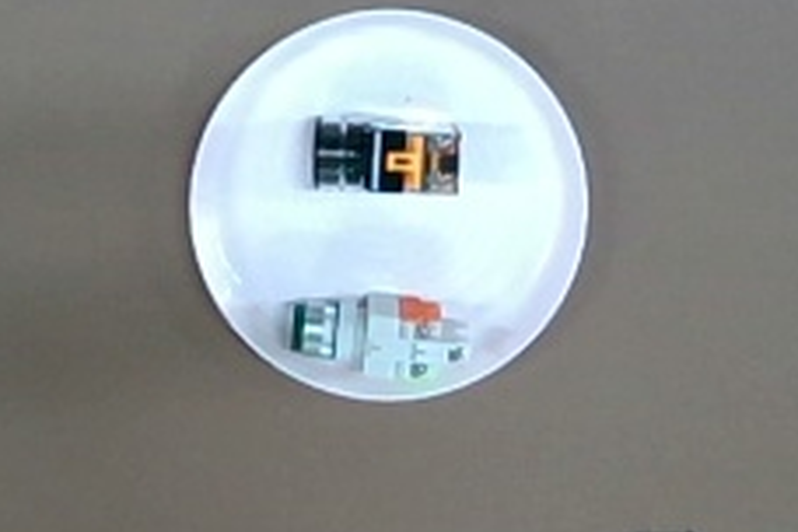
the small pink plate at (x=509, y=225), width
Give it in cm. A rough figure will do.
I'd estimate 19 cm.
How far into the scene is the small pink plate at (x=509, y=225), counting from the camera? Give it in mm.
Its depth is about 643 mm.
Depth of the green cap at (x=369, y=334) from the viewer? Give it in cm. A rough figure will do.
Its depth is about 63 cm.
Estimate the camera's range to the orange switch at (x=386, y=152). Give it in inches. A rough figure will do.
Roughly 24 in from the viewpoint.
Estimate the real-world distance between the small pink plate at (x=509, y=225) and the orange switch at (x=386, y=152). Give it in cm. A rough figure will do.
approx 7 cm
